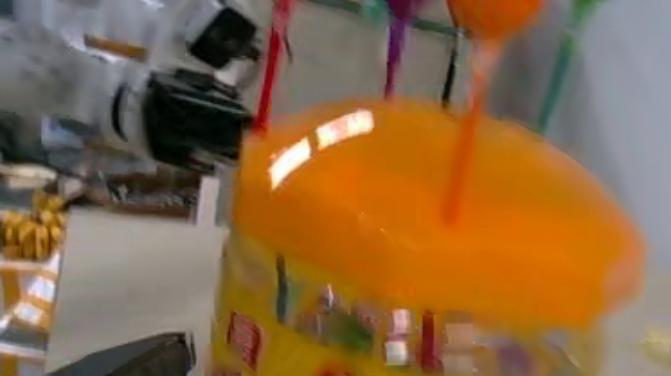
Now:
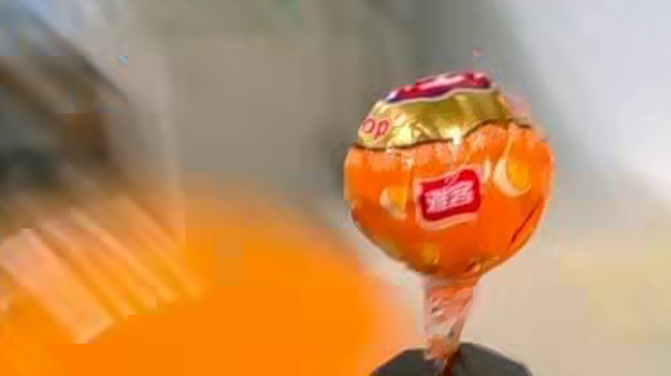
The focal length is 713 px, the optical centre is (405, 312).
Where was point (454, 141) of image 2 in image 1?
moved
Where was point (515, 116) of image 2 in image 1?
moved
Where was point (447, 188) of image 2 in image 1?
moved
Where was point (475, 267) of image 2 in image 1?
moved
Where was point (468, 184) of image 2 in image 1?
moved
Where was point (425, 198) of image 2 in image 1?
moved
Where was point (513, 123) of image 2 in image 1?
moved
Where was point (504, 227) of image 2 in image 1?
moved
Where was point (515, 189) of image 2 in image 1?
moved
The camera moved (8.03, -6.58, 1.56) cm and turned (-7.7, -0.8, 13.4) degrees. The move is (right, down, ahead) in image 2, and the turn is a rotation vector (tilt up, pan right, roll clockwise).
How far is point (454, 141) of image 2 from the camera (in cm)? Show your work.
In image 1: it moved, so can't triangulate
Estimated depth ≈ 8.8 cm
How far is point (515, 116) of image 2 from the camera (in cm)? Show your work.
In image 1: it moved, so can't triangulate
Estimated depth ≈ 9.1 cm
